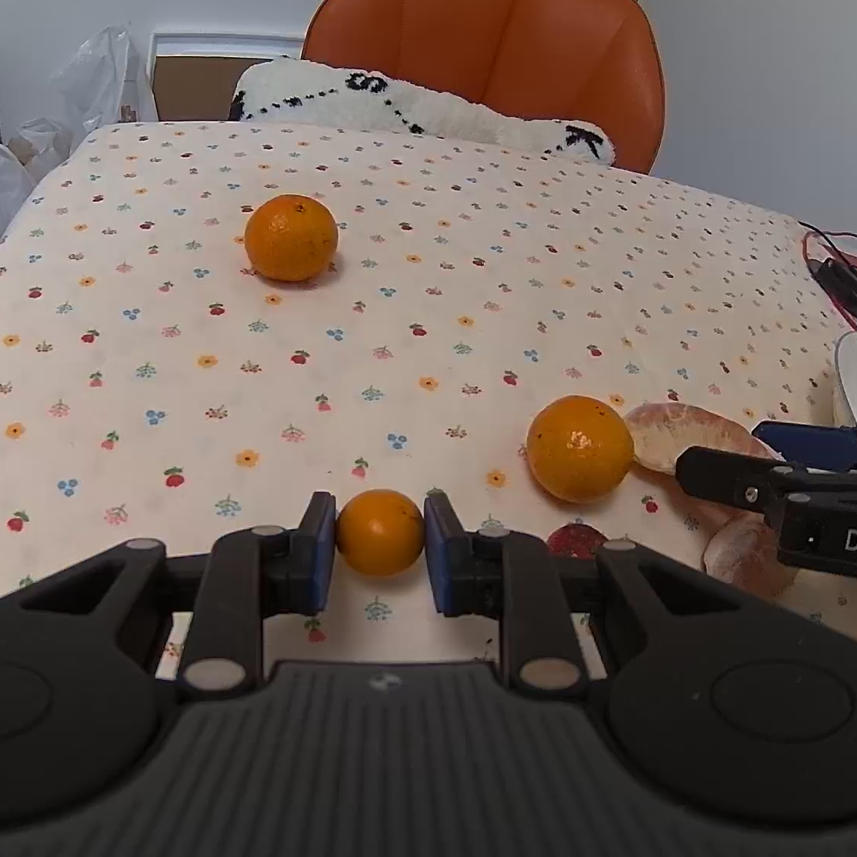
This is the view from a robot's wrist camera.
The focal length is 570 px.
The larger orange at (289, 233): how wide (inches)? 1.6in
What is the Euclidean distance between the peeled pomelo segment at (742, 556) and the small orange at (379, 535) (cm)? 13.5cm
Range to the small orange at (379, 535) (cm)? 14.4cm
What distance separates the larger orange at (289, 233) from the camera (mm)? 240mm
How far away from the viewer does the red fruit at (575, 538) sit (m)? 0.169m
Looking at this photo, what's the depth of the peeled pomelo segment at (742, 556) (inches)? 6.7in
